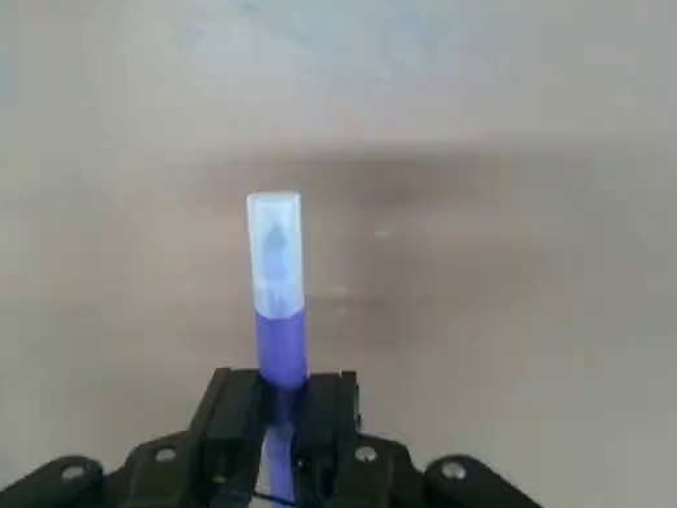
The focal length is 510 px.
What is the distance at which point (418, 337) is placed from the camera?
0.960 feet

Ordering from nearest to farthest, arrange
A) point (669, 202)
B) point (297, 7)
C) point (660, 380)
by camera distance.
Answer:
point (297, 7), point (669, 202), point (660, 380)

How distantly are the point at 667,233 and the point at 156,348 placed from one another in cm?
29.0

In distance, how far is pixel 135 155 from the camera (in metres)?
0.265

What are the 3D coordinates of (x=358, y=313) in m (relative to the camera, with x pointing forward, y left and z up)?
(0.289, -0.011, -0.034)

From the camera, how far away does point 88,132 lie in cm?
26.2

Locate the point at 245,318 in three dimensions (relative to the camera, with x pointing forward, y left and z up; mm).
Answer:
(292, 54, -37)

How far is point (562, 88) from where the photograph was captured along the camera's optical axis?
0.251 metres

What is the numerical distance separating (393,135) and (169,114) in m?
0.117

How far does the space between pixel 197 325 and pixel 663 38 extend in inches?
11.12

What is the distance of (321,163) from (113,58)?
0.120 metres

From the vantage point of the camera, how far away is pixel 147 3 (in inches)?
9.55

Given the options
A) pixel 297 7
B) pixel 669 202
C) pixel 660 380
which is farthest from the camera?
pixel 660 380

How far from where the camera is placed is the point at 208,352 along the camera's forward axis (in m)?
0.300

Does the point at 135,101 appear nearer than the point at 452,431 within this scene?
Yes

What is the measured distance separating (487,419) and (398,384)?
0.058 meters

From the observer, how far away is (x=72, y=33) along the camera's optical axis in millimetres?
247

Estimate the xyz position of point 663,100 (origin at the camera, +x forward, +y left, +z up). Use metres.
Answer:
(0.251, -0.159, 0.076)

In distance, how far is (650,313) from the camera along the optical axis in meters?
0.285

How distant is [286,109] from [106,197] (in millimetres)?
111

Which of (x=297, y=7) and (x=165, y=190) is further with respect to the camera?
(x=165, y=190)

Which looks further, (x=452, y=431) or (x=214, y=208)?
(x=452, y=431)

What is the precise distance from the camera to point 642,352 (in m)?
0.292
